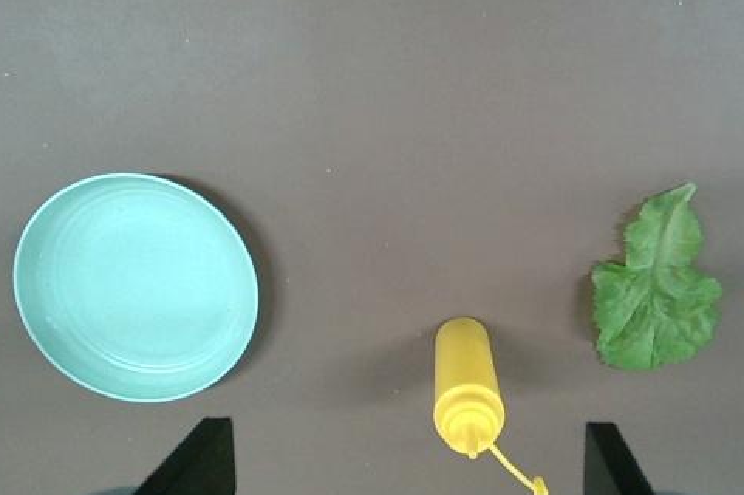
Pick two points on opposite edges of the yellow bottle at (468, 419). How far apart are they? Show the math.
Actual span ≈ 4.6 cm
Opposite edges: (438, 431), (503, 406)
Span in pixels = √((503 − 438)² + (431 − 406)²) = 70 px
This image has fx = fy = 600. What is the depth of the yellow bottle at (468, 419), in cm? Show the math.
Distance = focal length × actual span ÷ span in pixels = 600 × 4.6 ÷ 70 = 39.4 cm
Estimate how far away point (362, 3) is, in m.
0.47
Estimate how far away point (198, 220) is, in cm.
49.7
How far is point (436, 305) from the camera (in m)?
0.53
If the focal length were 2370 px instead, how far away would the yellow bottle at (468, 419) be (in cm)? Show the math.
Distance = focal length × actual span ÷ span in pixels = 2370 × 4.6 ÷ 70 = 155.7 cm
